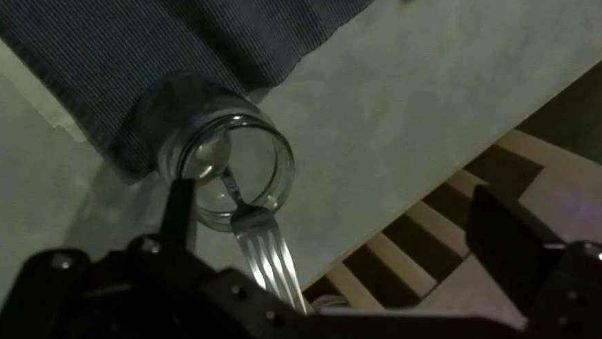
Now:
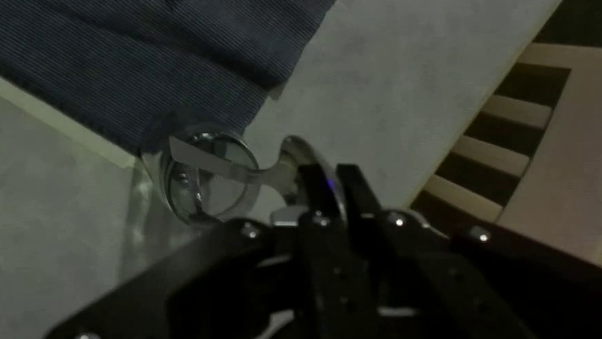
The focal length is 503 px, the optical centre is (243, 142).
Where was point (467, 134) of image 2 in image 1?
[426, 200]
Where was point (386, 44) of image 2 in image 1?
[384, 84]
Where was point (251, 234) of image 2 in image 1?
on the gripper
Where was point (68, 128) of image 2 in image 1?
[0, 58]
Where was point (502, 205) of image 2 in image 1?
[437, 283]
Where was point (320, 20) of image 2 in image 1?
[329, 34]
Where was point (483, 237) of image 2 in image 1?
on the gripper
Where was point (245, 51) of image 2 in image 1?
[242, 39]
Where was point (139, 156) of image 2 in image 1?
[80, 117]
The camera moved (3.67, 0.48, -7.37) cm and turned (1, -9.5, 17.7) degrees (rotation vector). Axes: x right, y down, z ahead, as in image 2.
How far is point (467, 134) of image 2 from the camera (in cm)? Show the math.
In image 1: (426, 200)
Lens distortion: small
Corrected for the turn = (426, 200) rotated by (-1, 9.5, -17.7) degrees = (538, 137)
Shift in x = 538 - 467 = 71 px
Pixels from centre = 538 - 243 = 295 px
Depth = (focal length * move right - pixels from centre * move ahead) / shift = (503 * 3.67 - 295 * (-7.37)) / 71 = (1846.01 - (-2174.15)) / 71 = 4020.16 / 71 = 56.6 cm
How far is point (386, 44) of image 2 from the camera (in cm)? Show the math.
In image 1: (384, 84)
Lens distortion: small
Corrected for the turn = (384, 84) rotated by (-1, 9.5, -17.7) degrees = (452, 34)
Shift in x = 452 - 386 = 66 px
Pixels from centre = 452 - 243 = 209 px
Depth = (focal length * move right - pixels from centre * move ahead) / shift = (503 * 3.67 - 209 * (-7.37)) / 66 = (1846.01 - (-1540.33)) / 66 = 3386.34 / 66 = 51.3 cm
